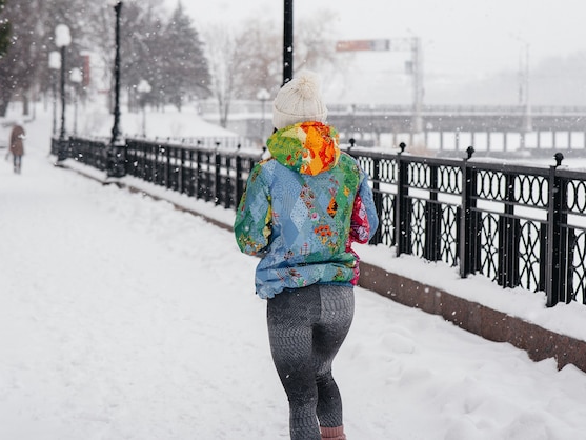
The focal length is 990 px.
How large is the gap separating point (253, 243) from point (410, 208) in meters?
5.35

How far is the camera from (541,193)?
685cm

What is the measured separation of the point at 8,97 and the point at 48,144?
14454 millimetres

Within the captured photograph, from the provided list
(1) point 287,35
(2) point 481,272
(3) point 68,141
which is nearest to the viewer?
(2) point 481,272

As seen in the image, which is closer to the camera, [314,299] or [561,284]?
[314,299]

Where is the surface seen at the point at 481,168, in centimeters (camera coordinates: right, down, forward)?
(148, -40, 781)

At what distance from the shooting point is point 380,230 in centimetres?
1002

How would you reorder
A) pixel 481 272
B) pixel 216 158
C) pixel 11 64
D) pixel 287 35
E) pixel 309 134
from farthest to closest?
1. pixel 11 64
2. pixel 216 158
3. pixel 287 35
4. pixel 481 272
5. pixel 309 134

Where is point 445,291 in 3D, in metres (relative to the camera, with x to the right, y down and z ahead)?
(1.26, 0.59, 8.18)

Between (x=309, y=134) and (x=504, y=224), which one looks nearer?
(x=309, y=134)

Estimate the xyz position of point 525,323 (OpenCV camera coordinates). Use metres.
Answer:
(1.61, 0.72, 6.89)

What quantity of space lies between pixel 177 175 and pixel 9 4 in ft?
173

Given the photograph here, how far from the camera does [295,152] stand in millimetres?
3977

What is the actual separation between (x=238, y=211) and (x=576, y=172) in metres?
3.08

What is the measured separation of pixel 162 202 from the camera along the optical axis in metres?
18.6

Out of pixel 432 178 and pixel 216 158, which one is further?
pixel 216 158

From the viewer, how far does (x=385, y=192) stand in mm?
9782

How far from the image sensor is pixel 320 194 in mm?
4068

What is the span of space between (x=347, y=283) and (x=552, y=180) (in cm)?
300

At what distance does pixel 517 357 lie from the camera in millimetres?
6831

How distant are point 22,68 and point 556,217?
223 feet

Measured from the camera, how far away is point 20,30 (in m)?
70.7

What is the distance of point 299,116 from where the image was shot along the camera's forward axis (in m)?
4.08
